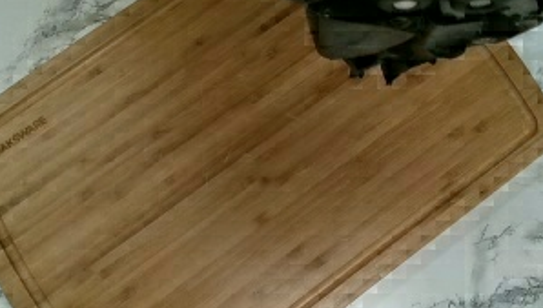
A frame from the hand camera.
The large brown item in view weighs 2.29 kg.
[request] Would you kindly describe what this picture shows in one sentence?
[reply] A black gripper hangs over an empty wooden cutting board with a groove around its edge, lying on a white and grey marble-patterned surface.
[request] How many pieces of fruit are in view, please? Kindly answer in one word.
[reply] Zero
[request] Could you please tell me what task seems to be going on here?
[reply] No clear task; gripper above an empty board
[request] How far apart are the cutting board at (246, 195) and the surface at (361, 287) in real space, point to point in m?
[reply] ~0.108m
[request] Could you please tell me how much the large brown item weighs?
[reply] 2.29 kg
